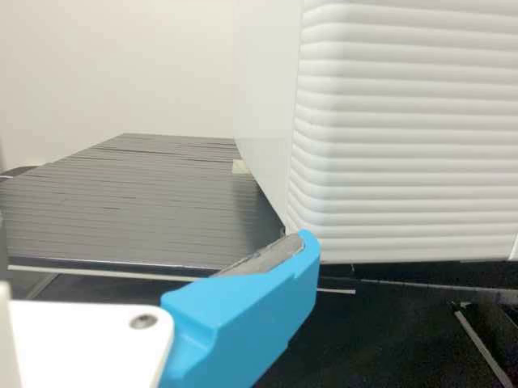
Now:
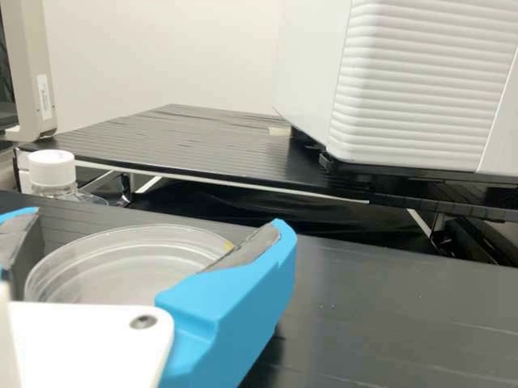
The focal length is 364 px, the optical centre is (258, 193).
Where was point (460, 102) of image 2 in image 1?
[478, 166]
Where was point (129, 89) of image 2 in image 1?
[75, 120]
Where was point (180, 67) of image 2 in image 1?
[130, 92]
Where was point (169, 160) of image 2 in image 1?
[79, 245]
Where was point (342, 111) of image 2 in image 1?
[302, 186]
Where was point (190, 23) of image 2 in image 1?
[137, 43]
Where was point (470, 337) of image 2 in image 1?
out of view
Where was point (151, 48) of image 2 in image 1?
[95, 73]
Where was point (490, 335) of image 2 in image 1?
out of view
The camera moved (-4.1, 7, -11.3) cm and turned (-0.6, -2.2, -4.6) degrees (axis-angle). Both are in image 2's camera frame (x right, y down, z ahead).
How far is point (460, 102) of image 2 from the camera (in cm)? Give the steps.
Same point in image 1: (478, 166)
Lens distortion: small
Without the rotation = (478, 166) rotated by (0.6, 2.2, 4.6) degrees = (499, 180)
Parallax in y = 180 − 102 = 78 px
Pixels from centre = 180 − 193 = -13 px
Depth = (focal length × move down − pixels from centre × move ahead) ÷ parallax = (364 × 7 − (-13) × (-11.3)) ÷ 78 = (2548 − 146.9) ÷ 78 = 2401.1 ÷ 78 = 30.8 cm
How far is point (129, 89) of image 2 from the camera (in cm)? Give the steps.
Same point in image 1: (75, 120)
Lens distortion: small
Without the rotation = (75, 120) rotated by (0.6, 2.2, 4.6) degrees = (98, 104)
Parallax in x = 98 − 129 = -31 px
Pixels from centre = 98 − 258 = -160 px
Depth = (focal length × move right − pixels from centre × move ahead) ÷ parallax = (364 × (-4.1) − (-160) × (-11.3)) ÷ (-31) = (-1492.4 − 1808) ÷ (-31) = -3300.4 ÷ (-31) = 106.5 cm
